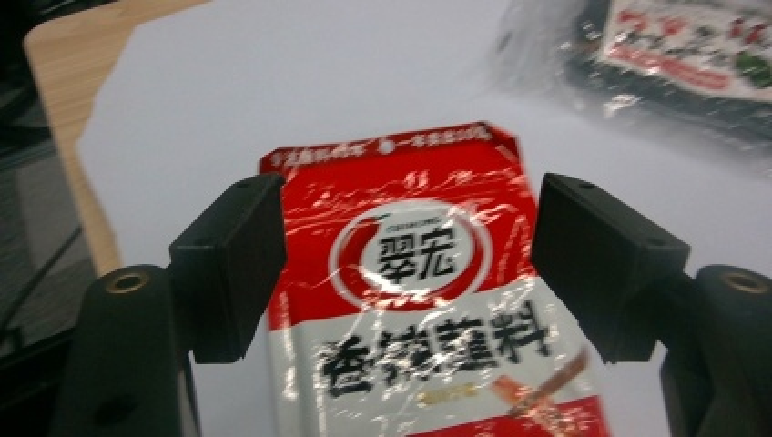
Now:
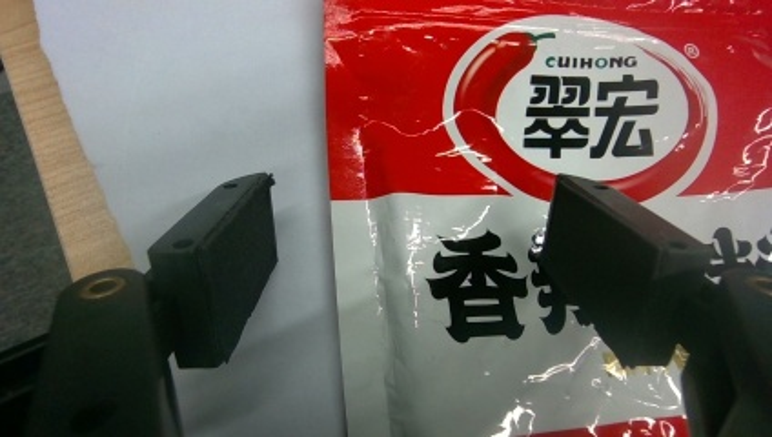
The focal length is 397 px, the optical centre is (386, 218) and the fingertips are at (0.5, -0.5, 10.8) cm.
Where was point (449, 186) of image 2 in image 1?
[333, 312]
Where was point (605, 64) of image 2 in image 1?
[421, 224]
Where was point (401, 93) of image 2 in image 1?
[305, 265]
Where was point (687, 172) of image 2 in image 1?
[476, 278]
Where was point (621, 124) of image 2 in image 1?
[436, 257]
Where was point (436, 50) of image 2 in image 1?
[321, 237]
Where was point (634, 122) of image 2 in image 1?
[443, 254]
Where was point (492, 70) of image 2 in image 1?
[355, 241]
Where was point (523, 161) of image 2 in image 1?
[378, 289]
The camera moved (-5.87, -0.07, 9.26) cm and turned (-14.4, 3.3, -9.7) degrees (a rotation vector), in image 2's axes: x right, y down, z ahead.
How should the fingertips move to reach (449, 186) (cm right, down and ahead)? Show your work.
Same point in image 1: (333, 312)
Lens distortion: small
With the camera's turn undone = (333, 312) rotated by (14.4, -3.3, 9.7) degrees = (305, 199)
Shift in x = 305 - 449 = -144 px
Pixels from centre = 305 - 386 = -81 px
Depth = (focal length * move right - pixels from centre * move ahead) / shift = (397 * (-5.87) - (-81) * 9.26) / (-144) = (-2330.39 - (-750.06)) / (-144) = -1580.33 / (-144) = 11.0 cm
Right of the camera = (x - centre x) * depth / focal length = (449 - 386) * 11.0 / 397 = 1.7 cm
Down from the camera = (y - centre y) * depth / focal length = (186 - 218) * 11.0 / 397 = -0.9 cm
From the fingertips = (right, down, depth) - fingertips = (1.7, -0.9, 11.0) - (0.5, -0.5, 10.8) = (1.2, -0.4, 0.2) cm
Between the fingers? yes
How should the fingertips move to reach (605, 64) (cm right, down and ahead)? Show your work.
Same point in image 1: (421, 224)
Lens distortion: small
With the camera's turn undone = (421, 224) rotated by (14.4, -3.3, 9.7) degrees = (406, 127)
Shift in x = 406 - 605 = -199 px
Pixels from centre = 406 - 386 = 20 px
Depth = (focal length * move right - pixels from centre * move ahead) / shift = (397 * (-5.87) - 20 * 9.26) / (-199) = (-2330.39 - 185.2) / (-199) = -2515.59 / (-199) = 12.6 cm
Right of the camera = (x - centre x) * depth / focal length = (605 - 386) * 12.6 / 397 = 7.0 cm
Down from the camera = (y - centre y) * depth / focal length = (64 - 218) * 12.6 / 397 = -4.9 cm
From the fingertips = (right, down, depth) - fingertips = (7.0, -4.9, 12.6) - (0.5, -0.5, 10.8) = (6.5, -4.4, 1.8) cm
Between the fingers? no
